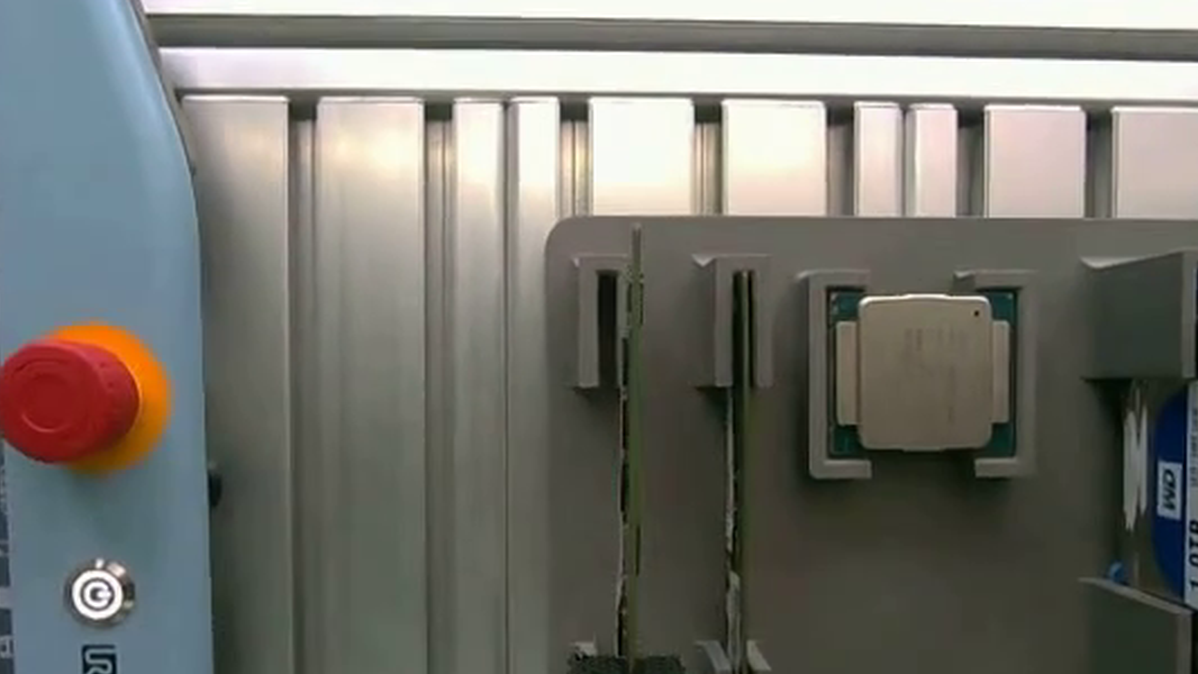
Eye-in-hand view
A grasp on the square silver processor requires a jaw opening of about 4.4 centimetres.
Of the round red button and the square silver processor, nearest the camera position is the round red button.
